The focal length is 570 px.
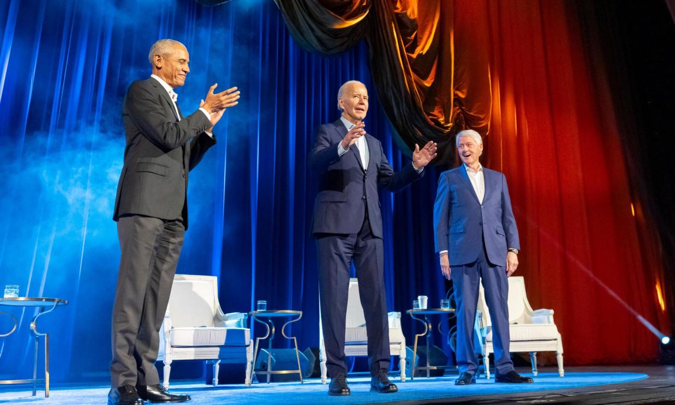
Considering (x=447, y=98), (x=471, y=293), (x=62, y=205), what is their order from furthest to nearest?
(x=447, y=98), (x=62, y=205), (x=471, y=293)

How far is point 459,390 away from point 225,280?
2.81m

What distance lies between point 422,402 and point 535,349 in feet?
8.71

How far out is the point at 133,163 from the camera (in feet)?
7.29

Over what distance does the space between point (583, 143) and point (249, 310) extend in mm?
4395

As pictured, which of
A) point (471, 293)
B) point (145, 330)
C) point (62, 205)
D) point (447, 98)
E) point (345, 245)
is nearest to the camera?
point (145, 330)

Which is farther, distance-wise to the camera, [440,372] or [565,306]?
[565,306]

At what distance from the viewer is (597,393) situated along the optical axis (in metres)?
2.28

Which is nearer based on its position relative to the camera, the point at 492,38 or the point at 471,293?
the point at 471,293

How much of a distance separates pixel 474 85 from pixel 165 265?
15.7ft

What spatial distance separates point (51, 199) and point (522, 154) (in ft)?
15.9

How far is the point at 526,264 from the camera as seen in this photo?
617cm

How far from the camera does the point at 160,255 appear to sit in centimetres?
231

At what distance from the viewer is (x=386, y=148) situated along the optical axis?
6.21m

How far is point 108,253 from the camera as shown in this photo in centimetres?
479

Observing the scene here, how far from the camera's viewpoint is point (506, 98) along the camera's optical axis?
260 inches

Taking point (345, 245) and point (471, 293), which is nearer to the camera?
point (345, 245)

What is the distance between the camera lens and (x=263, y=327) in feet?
17.1

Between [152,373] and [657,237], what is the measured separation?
20.6 feet

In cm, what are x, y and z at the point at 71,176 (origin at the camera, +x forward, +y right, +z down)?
(471, -220, -21)

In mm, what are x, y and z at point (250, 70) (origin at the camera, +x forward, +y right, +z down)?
(5559, -851, -1288)

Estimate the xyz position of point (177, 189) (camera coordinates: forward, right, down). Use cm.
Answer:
(231, -65, -5)

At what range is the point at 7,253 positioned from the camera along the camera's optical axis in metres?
4.39
